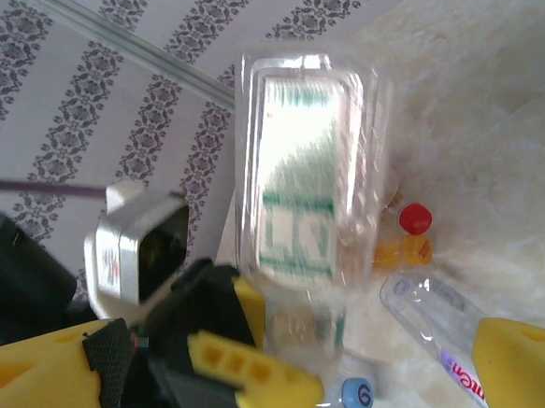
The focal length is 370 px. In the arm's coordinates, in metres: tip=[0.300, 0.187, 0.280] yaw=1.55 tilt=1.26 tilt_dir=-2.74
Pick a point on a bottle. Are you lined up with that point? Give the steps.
Bottle: at (432, 320)
Where the gripper would land, going straight down: right of the picture
Error right in the picture ≈ -0.126 m
Error up in the picture ≈ 0.078 m
Picture right, in the arm's axes = (cos(yaw), sin(yaw)) = (cos(1.55), sin(1.55)) = (0.021, 1.000)
Picture up, in the arm's axes = (-sin(yaw), cos(yaw)) = (-1.000, 0.021)
Move = error right · picture right + error up · picture up = -0.126 · (0.021, 1.000) + 0.078 · (-1.000, 0.021) = (-0.081, -0.124) m
Target = tip + move = (0.300, 0.187) + (-0.081, -0.124) = (0.219, 0.063) m
Length of the move = √((-0.081)² + (-0.124)²) = 0.148 m
Lined up (within 0.02 m)? 0.148 ≥ 0.02, so no
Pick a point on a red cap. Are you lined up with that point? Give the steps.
Red cap: at (415, 218)
Where the gripper would land, going straight down: right of the picture
Error right in the picture ≈ -0.095 m
Error up in the picture ≈ 0.166 m
Picture right, in the arm's axes = (cos(yaw), sin(yaw)) = (cos(1.55), sin(1.55)) = (0.021, 1.000)
Picture up, in the arm's axes = (-sin(yaw), cos(yaw)) = (-1.000, 0.021)
Move = error right · picture right + error up · picture up = -0.095 · (0.021, 1.000) + 0.166 · (-1.000, 0.021) = (-0.168, -0.092) m
Target = tip + move = (0.300, 0.187) + (-0.168, -0.092) = (0.132, 0.095) m
Length of the move = √((-0.168)² + (-0.092)²) = 0.192 m
Lined up (within 0.02 m)? 0.192 ≥ 0.02, so no
